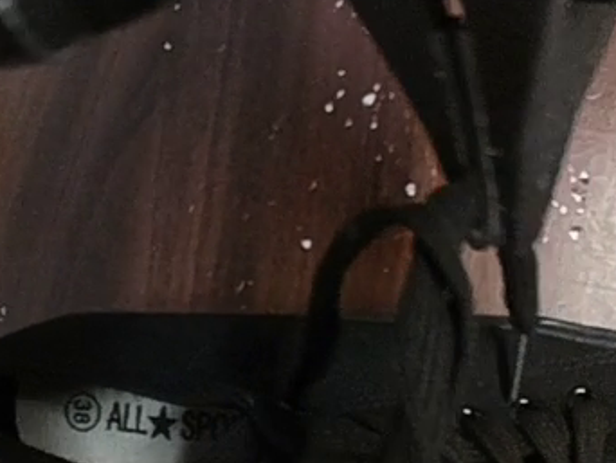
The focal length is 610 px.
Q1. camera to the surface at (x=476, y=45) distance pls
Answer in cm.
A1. Roughly 10.0 cm.

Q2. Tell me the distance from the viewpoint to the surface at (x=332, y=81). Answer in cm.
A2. 23.3 cm.

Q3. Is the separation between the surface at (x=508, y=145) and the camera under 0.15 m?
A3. yes

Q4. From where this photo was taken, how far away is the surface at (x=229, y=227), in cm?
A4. Depth: 21.9 cm.

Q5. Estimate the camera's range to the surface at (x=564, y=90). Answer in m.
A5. The depth is 0.103 m.

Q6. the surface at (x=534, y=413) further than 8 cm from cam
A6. yes

